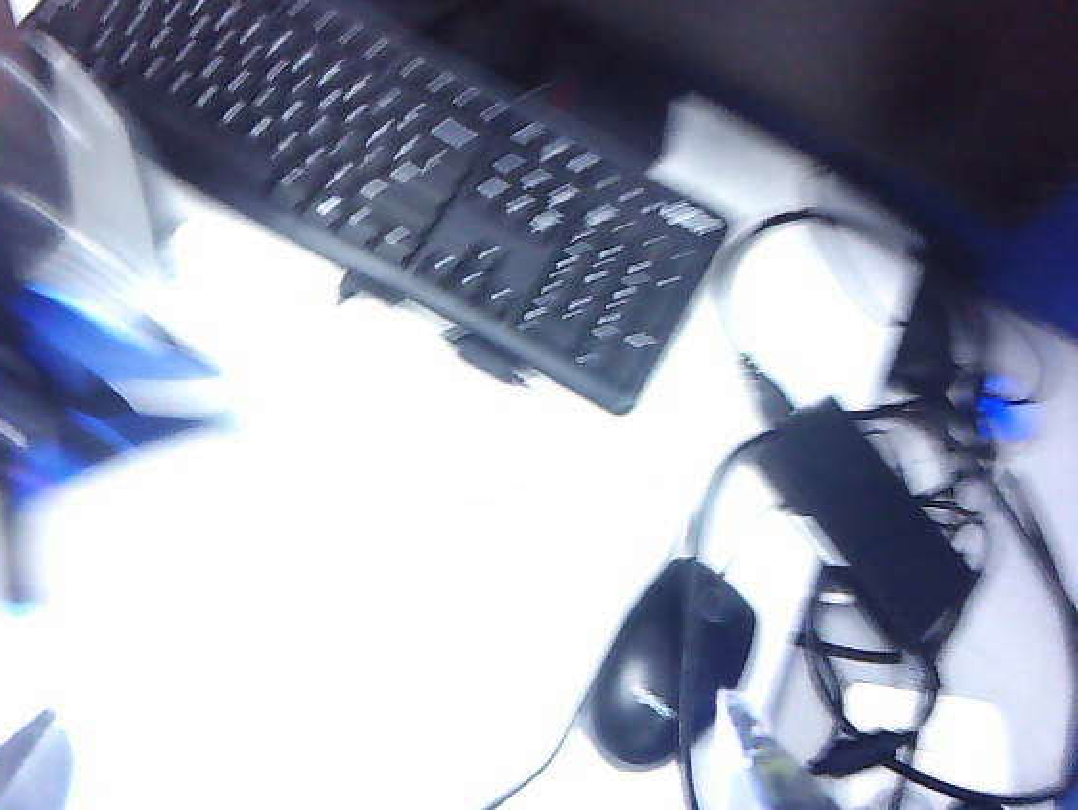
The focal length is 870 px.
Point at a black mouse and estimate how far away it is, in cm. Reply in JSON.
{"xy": [632, 697], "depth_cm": 40.7}
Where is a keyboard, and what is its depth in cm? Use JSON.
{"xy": [470, 200], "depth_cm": 52.2}
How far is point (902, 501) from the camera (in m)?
0.483
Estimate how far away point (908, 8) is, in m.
0.358
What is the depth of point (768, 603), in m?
0.470
